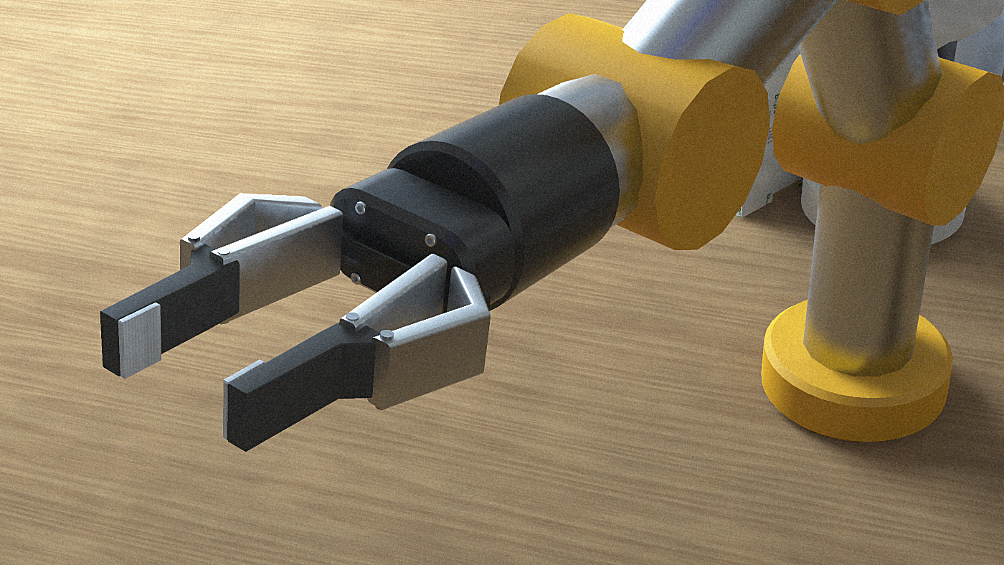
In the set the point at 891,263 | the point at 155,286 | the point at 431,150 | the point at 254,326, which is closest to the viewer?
the point at 155,286

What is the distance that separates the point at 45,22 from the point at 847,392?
0.973 m

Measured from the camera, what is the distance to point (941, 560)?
2.469 feet

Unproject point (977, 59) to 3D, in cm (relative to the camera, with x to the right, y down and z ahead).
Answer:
(40.6, -19.1, 116.2)

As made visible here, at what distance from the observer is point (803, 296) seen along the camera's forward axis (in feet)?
3.162

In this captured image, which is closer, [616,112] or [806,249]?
[616,112]

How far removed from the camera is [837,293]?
0.807m

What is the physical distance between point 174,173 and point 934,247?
0.616m

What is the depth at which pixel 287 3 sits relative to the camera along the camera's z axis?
1437mm

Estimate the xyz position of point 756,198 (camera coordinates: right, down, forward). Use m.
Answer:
(0.197, -0.065, 1.053)

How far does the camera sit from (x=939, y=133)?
709mm

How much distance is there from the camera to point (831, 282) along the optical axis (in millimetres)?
809

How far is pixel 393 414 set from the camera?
875 millimetres

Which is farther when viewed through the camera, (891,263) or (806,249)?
(806,249)

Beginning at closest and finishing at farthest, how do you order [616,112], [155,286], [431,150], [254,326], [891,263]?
[155,286] → [431,150] → [616,112] → [891,263] → [254,326]

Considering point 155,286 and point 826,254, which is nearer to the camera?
point 155,286

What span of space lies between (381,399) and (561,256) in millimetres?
129

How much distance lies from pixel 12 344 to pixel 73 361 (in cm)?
5.3

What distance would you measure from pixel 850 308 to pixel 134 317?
0.489 metres

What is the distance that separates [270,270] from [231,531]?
0.338 m

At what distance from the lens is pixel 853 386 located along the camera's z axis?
2.705 ft

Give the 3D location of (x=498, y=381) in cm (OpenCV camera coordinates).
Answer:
(-0.3, 6.6, 89.8)

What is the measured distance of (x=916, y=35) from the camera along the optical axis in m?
0.676
